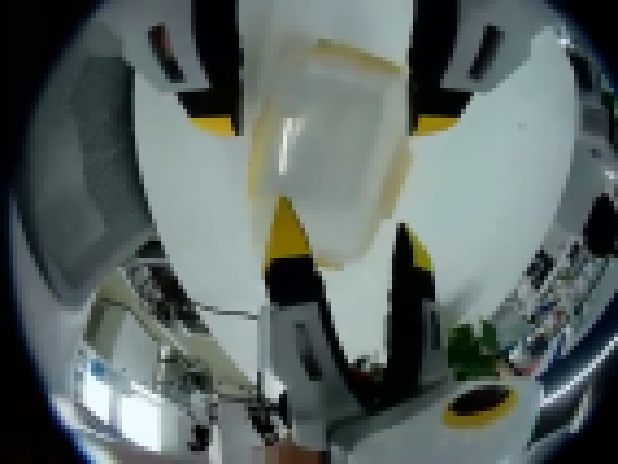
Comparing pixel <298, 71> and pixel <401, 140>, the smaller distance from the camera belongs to pixel <298, 71>.
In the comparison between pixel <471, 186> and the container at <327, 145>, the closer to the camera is the container at <327, 145>.
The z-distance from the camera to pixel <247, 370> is 0.514m.
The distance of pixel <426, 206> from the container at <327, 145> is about 0.170m.
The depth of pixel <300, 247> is 0.095m.
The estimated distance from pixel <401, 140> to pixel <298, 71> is 0.137m.
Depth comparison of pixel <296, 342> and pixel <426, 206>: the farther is pixel <426, 206>.
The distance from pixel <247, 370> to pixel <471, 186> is 0.743m.
